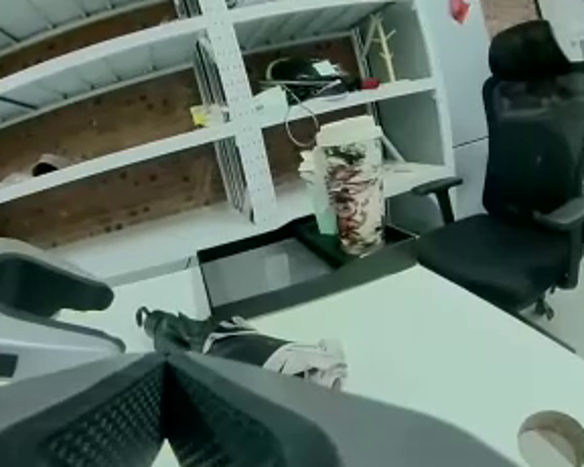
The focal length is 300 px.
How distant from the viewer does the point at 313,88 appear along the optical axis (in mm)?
1264

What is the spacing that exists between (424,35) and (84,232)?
6.886 feet

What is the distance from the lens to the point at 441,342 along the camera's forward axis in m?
0.32

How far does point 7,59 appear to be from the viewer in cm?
106.3

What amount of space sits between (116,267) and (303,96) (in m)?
1.07

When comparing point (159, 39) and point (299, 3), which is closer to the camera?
point (159, 39)

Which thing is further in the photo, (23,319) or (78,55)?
(78,55)

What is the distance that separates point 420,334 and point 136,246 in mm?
1272

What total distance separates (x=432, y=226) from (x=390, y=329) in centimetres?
166.7

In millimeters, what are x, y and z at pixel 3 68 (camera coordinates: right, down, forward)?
(-1571, -969, 1065)

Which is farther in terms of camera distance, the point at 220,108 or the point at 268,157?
the point at 268,157

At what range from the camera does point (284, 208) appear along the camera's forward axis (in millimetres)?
1392

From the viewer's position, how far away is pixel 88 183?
147.3 cm

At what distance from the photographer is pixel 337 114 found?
1937 millimetres

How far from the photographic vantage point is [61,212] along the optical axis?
1.45m

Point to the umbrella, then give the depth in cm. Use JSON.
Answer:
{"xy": [262, 350], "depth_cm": 26.0}

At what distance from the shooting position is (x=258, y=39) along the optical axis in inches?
56.77

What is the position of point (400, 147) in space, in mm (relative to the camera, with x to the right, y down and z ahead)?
(665, -497, 1880)
